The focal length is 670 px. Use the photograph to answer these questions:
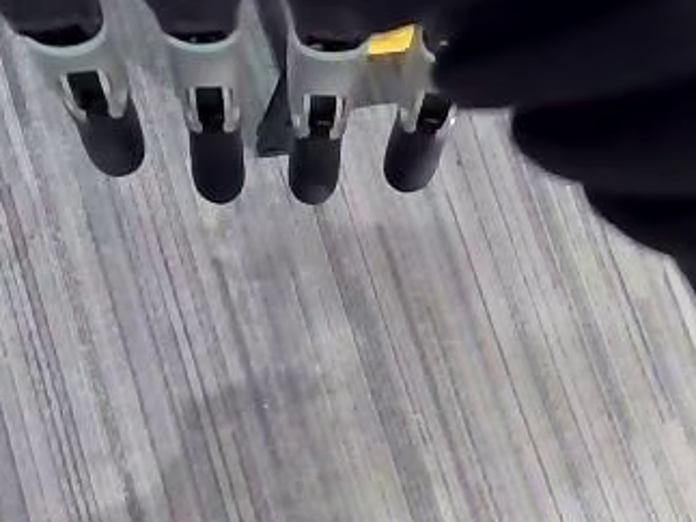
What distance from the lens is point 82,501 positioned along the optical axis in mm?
529

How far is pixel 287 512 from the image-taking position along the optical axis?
60.0 cm

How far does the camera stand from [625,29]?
54 mm

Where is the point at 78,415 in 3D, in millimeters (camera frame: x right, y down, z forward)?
(-232, 132, 551)

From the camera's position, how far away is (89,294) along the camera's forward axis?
1.926 ft

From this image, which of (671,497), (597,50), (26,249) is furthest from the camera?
(671,497)

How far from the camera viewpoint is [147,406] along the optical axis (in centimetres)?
57.8

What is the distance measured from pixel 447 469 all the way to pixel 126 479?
31.7 cm

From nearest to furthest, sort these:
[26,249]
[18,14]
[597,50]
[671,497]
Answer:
[597,50] → [18,14] → [26,249] → [671,497]

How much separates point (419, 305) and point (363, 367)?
96 mm

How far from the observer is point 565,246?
819 millimetres

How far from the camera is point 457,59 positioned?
6.5cm

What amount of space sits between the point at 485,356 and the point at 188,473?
338 millimetres

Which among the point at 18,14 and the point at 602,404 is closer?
the point at 18,14

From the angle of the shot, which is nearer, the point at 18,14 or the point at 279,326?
the point at 18,14

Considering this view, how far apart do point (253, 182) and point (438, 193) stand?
212mm

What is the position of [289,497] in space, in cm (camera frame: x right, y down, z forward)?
(-5.3, 22.0, 60.5)

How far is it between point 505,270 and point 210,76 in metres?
0.654

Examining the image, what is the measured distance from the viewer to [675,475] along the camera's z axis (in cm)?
77.9

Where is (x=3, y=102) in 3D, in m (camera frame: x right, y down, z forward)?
(-0.312, -0.142, 0.607)

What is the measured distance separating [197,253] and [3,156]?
19.1 cm

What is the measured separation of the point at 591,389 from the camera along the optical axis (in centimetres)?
77.1
